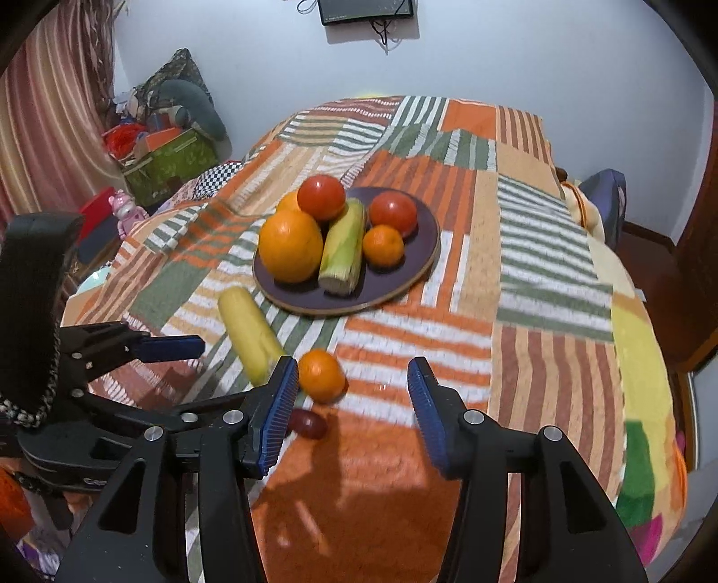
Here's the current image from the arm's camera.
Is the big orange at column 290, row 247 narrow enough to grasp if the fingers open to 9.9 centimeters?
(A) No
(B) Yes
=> B
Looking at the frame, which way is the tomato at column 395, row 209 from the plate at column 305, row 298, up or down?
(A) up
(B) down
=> A
